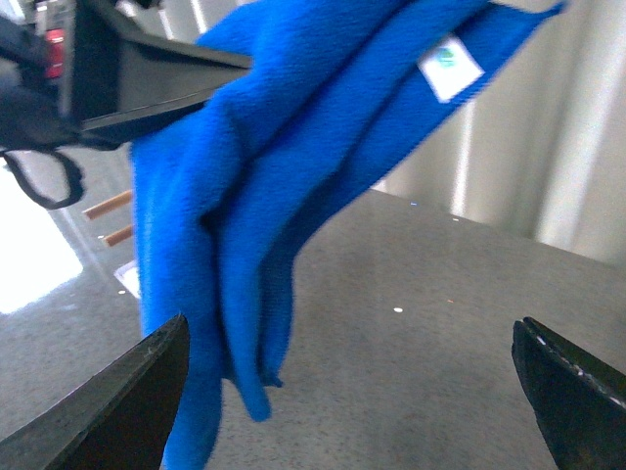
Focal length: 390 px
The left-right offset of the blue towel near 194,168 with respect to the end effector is 5 cm left.
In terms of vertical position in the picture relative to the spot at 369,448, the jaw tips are further up.
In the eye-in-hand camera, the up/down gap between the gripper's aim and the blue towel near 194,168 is 3 cm up.
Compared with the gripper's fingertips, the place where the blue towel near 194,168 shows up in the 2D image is higher.
